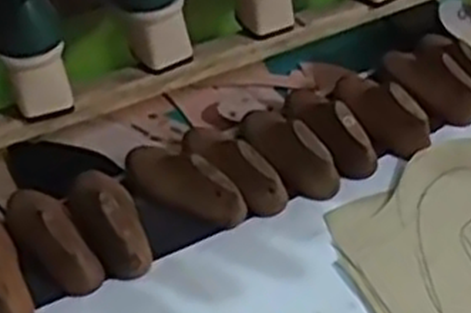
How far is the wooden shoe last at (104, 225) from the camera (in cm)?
75.6
